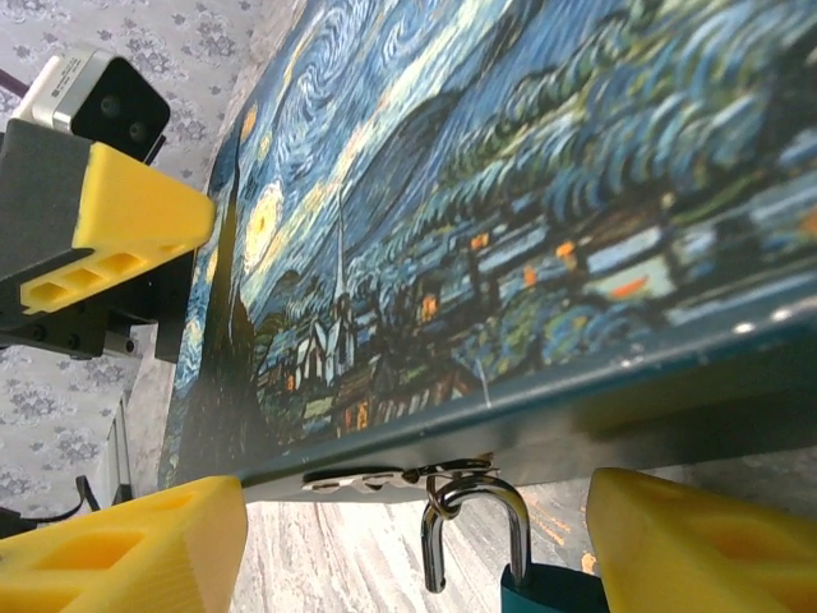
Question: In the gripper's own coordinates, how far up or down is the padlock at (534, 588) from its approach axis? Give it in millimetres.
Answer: 18 millimetres down

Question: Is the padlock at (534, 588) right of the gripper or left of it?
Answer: Right

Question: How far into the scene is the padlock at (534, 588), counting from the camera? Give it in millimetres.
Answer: 95 millimetres

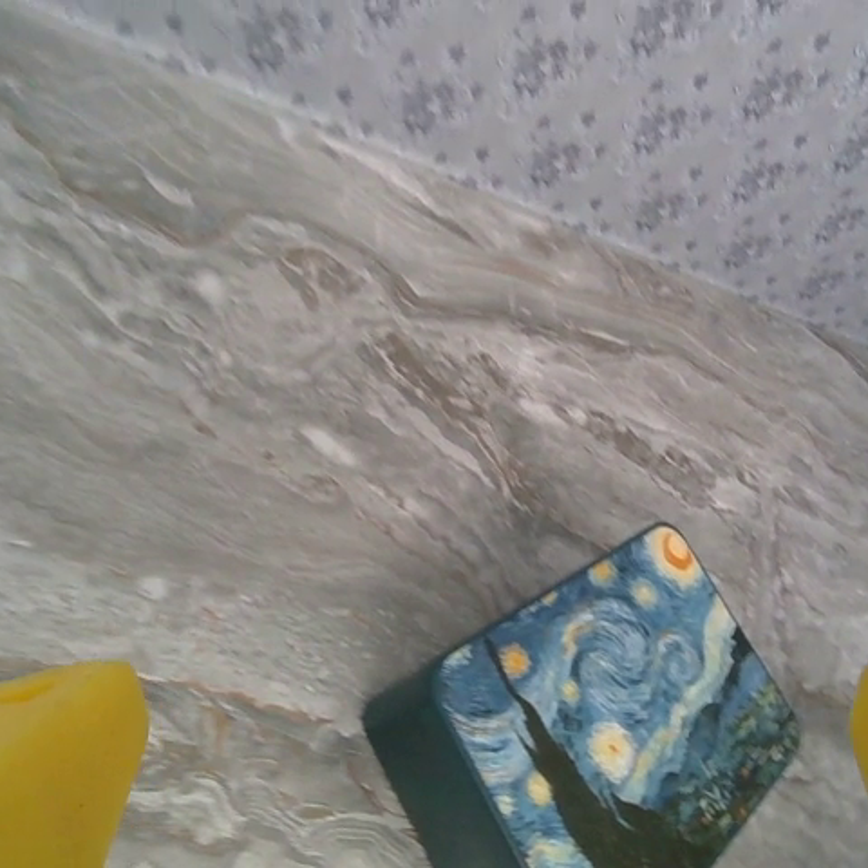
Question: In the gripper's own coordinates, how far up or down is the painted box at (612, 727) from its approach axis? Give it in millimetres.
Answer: 169 millimetres down

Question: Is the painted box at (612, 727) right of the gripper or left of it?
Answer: Right

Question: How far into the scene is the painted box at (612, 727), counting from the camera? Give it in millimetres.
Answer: 296 millimetres

